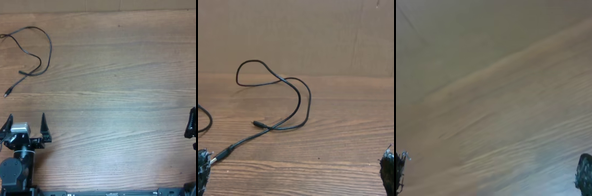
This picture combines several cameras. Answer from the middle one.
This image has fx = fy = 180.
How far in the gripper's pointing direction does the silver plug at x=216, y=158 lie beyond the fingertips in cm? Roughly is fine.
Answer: 15 cm
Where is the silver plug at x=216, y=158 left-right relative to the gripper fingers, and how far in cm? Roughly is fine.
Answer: left: 14 cm
